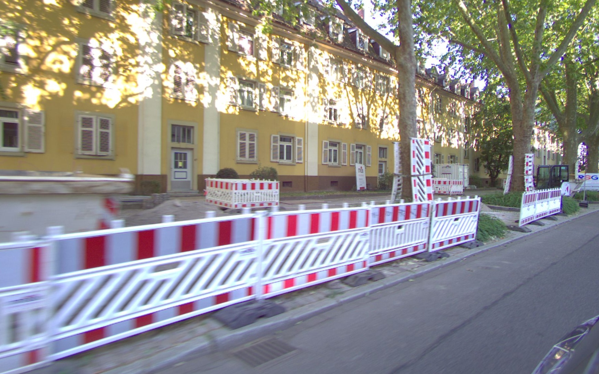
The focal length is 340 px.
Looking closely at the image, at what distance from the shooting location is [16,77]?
41.0ft

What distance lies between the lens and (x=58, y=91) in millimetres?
13386

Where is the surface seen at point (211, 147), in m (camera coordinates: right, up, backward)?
(-4.63, 2.02, -17.87)

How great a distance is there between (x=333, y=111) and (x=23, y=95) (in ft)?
65.5

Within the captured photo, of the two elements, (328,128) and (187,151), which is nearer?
(187,151)

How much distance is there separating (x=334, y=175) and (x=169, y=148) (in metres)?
12.0

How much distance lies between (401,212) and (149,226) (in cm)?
405

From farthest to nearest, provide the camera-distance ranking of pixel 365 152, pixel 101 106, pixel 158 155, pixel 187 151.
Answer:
pixel 365 152 > pixel 187 151 > pixel 158 155 > pixel 101 106

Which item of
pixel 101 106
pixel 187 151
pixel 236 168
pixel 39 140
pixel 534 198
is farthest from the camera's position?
pixel 236 168

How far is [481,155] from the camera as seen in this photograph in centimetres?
4264

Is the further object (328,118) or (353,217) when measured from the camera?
(328,118)

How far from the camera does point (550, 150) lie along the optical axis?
64771 mm

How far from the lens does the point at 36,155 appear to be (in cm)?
1297

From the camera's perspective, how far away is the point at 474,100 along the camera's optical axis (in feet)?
134

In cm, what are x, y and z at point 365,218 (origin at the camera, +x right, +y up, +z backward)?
(99, -45, -519)

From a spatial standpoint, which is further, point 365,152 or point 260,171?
point 365,152

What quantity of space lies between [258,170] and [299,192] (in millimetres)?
3178

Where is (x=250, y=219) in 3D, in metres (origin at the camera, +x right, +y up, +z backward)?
(-1.48, -0.94, -10.32)

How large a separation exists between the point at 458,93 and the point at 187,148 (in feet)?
105

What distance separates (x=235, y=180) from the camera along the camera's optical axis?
1462 centimetres

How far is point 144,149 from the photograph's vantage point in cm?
1557

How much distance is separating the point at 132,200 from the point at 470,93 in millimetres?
42915

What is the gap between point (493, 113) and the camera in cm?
3881
